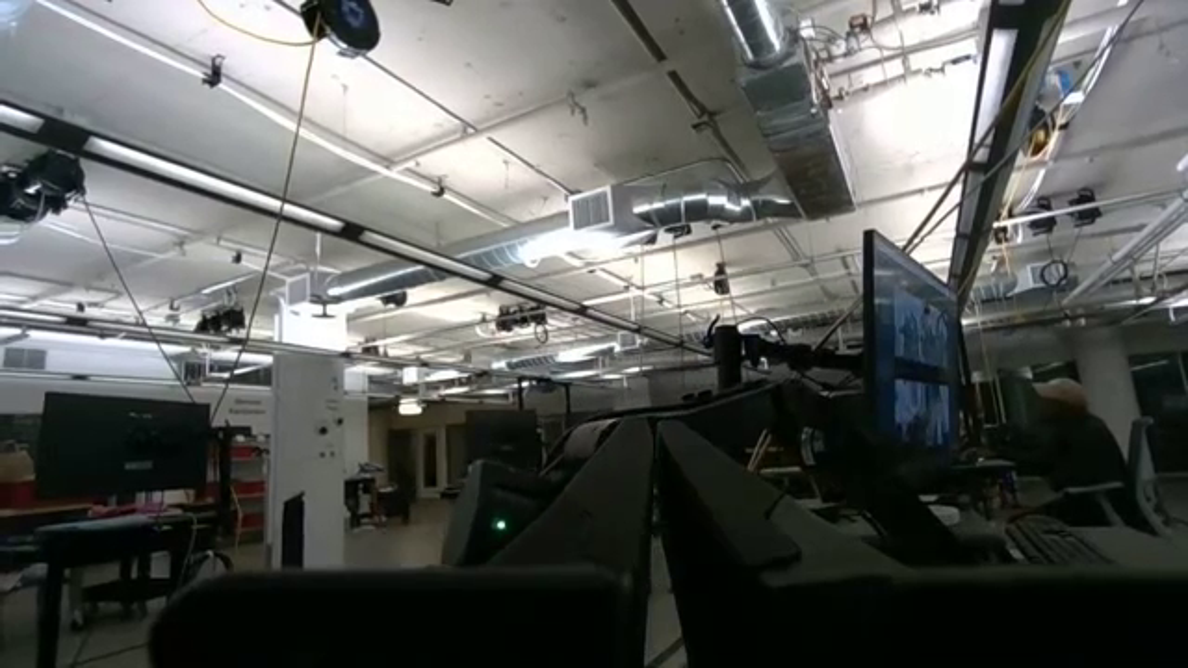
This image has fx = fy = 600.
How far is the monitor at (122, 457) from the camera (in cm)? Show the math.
True span ≈ 32.6 cm
Edge pixels: (120, 494), (127, 397)
Span in pixels = √((127 − 120)² + (494 − 397)²) = 97 px
Depth = focal length × true span / span in pixels = 600 × 32.6 / 97 = 201.6 cm
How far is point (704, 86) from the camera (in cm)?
289.3
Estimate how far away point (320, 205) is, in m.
3.594
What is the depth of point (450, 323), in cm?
497.2
